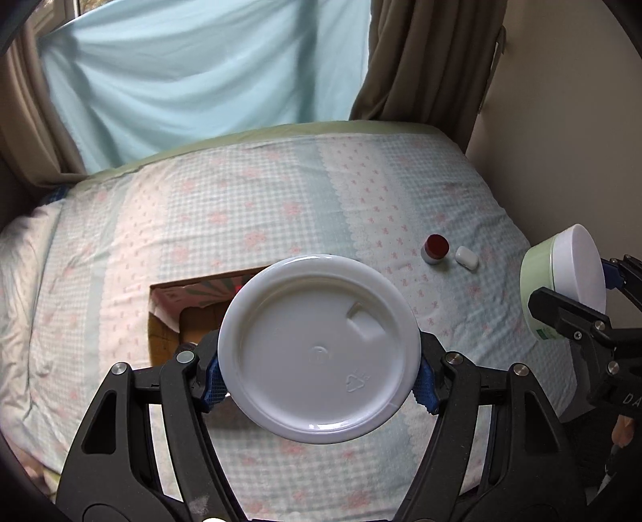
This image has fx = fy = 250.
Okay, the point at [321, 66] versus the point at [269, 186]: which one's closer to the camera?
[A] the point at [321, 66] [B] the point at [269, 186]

B

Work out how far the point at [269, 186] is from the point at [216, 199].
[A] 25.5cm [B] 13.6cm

B

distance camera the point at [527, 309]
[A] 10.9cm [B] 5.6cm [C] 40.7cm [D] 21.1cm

A

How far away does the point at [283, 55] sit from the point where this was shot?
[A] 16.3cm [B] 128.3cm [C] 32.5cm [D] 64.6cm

D

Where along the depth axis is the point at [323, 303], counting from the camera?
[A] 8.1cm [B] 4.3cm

A

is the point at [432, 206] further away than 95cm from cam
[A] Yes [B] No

B

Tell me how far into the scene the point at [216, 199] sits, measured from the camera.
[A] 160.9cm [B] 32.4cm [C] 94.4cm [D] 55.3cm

D

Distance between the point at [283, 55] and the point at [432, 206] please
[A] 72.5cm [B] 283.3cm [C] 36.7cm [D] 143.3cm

A

